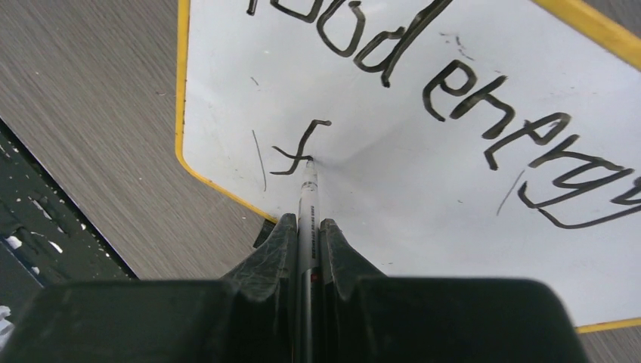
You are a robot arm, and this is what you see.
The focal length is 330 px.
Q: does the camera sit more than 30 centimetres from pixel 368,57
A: no
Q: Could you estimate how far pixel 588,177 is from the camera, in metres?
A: It's roughly 0.135 metres from the lens.
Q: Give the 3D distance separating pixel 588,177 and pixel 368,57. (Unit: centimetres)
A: About 10.5 centimetres, straight-line.
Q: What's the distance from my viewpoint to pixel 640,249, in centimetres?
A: 15.3 centimetres.
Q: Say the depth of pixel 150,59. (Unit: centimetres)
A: Looks like 26.5 centimetres.
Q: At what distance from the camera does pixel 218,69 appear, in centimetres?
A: 16.2 centimetres from the camera.
